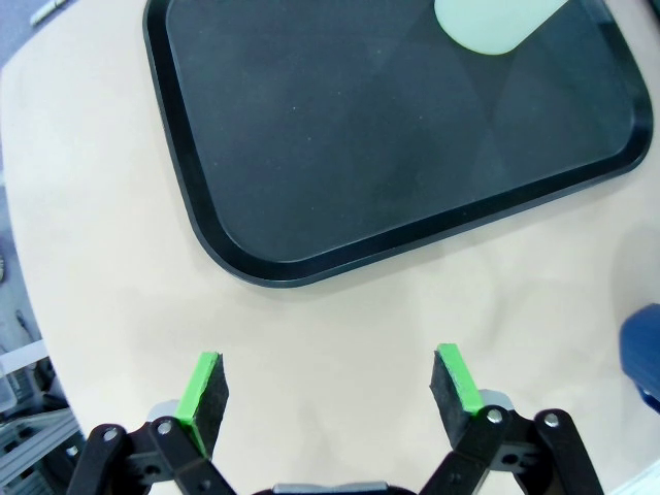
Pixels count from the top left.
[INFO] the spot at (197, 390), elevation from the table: 128 mm
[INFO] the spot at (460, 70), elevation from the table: 0 mm
